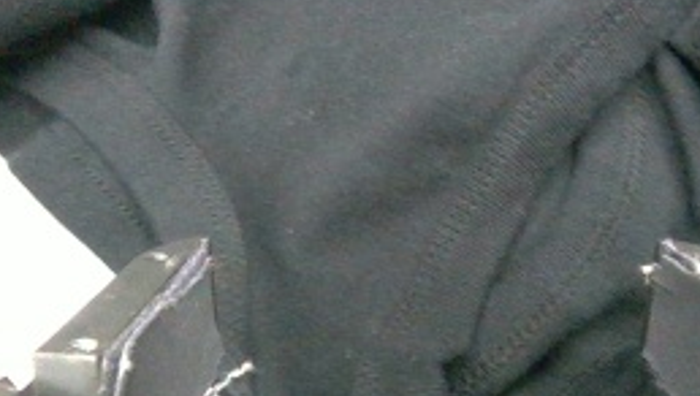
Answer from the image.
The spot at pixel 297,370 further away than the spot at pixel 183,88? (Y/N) N.
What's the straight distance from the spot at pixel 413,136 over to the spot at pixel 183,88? 2.5 in.
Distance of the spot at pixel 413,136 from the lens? 6.0 in.
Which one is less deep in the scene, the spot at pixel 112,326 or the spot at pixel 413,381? The spot at pixel 112,326.
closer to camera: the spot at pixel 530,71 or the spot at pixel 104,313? The spot at pixel 104,313.
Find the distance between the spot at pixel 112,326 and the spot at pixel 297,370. 2.7 in.
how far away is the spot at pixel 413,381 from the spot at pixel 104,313 2.9 in.
